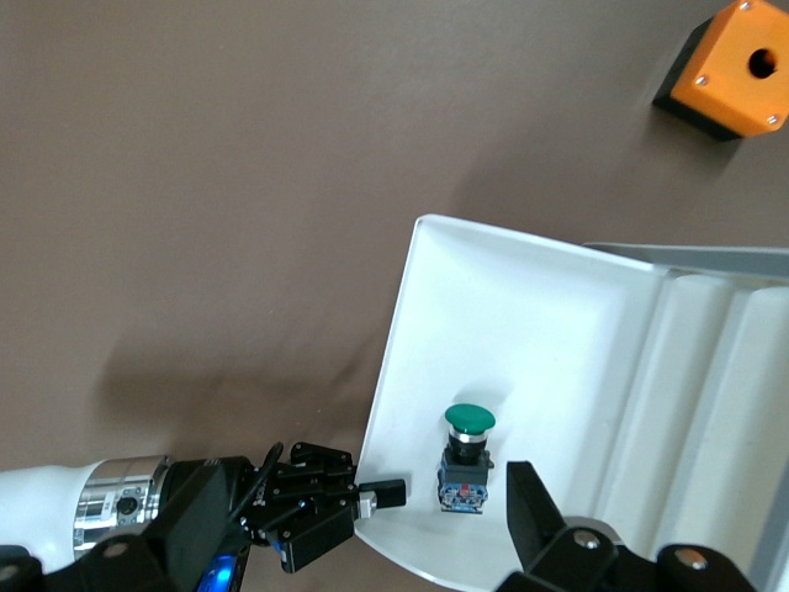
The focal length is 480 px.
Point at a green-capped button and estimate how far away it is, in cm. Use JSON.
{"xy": [466, 418], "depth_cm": 36.2}
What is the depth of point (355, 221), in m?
0.445
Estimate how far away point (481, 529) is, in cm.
40.5
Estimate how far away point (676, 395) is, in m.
0.272
